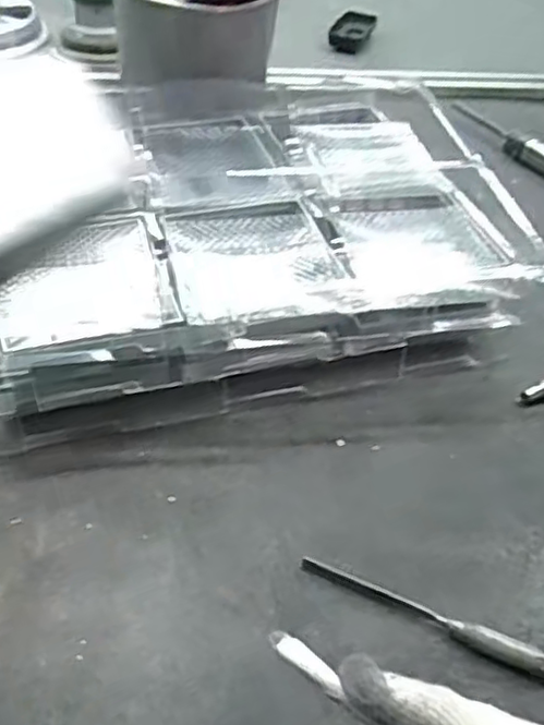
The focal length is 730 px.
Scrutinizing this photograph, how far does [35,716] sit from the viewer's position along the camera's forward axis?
0.423 m

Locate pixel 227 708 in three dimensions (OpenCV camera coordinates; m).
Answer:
(-0.028, 0.214, 0.439)

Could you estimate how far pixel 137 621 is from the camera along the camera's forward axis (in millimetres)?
468

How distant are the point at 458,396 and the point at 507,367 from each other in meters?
0.070

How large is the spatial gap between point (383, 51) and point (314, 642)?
139.1 centimetres

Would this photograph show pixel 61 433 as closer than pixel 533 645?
No

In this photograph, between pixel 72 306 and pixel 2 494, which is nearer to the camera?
pixel 2 494

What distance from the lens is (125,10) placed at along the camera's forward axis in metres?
0.789

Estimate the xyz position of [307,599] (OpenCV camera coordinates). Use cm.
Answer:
(2.4, 16.4, 49.6)

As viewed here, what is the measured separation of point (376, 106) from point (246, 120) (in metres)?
0.152

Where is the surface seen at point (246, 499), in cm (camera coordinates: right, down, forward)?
(-1.9, 10.5, 54.8)

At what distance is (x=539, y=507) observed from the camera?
590 mm

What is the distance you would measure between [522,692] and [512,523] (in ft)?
0.458

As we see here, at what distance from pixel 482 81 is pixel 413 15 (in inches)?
17.43

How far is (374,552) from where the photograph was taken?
537mm

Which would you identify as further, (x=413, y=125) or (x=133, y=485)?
(x=413, y=125)

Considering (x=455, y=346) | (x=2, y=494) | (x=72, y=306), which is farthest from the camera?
(x=455, y=346)

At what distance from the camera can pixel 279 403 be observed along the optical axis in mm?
623

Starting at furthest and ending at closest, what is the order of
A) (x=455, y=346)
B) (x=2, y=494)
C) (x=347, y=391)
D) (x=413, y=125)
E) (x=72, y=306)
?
(x=413, y=125), (x=455, y=346), (x=347, y=391), (x=72, y=306), (x=2, y=494)

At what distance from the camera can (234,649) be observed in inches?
18.27

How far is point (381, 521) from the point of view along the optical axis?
1.819 ft

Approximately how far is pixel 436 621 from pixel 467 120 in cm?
76.7

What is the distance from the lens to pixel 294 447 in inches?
23.15
